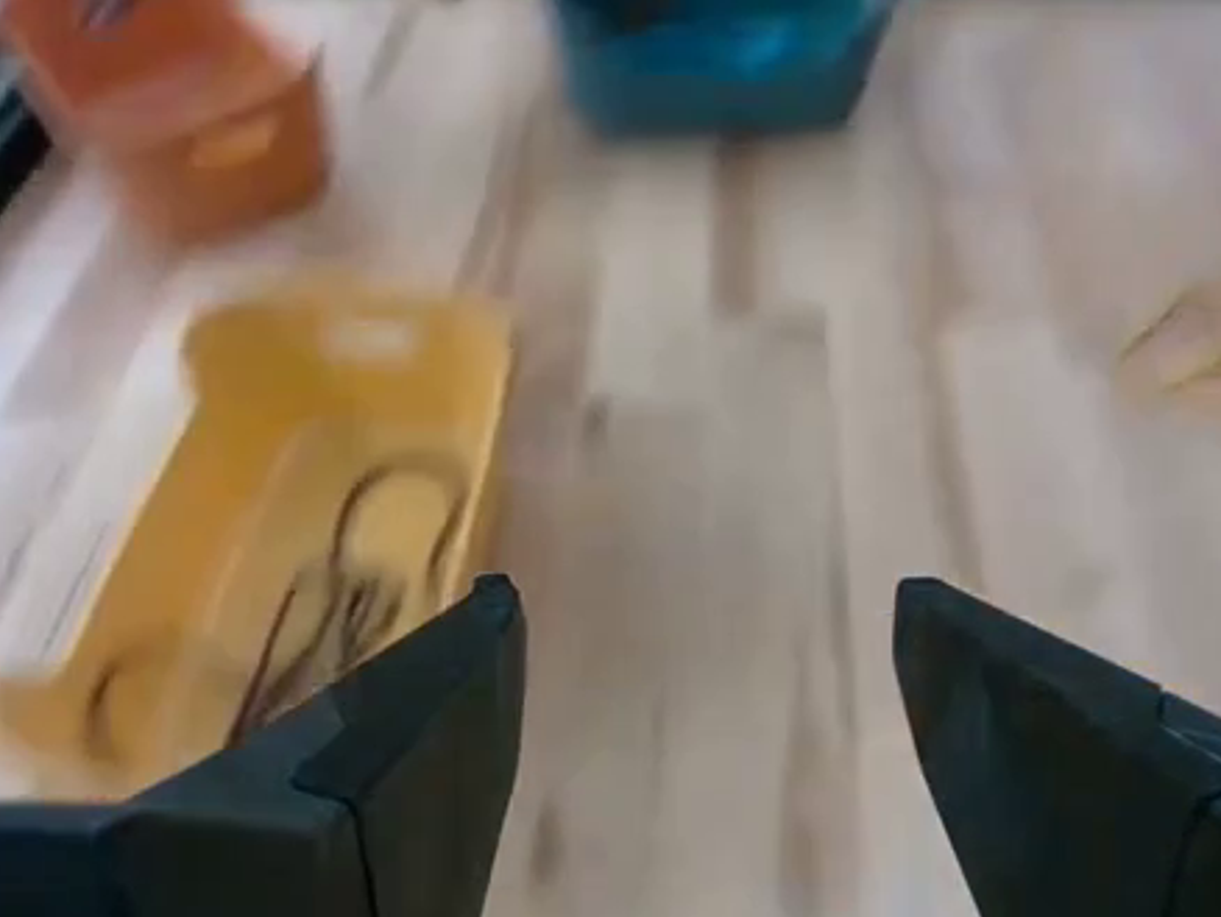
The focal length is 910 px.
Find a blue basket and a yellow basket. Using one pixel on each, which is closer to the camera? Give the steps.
Blue basket: pixel (653, 76), depth ≈ 38.4 cm
Yellow basket: pixel (305, 544), depth ≈ 28.8 cm
Comparison: 28.8 < 38.4
Closer: yellow basket
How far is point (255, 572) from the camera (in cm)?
28.2
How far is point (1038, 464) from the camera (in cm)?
30.5
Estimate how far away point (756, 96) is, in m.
0.395
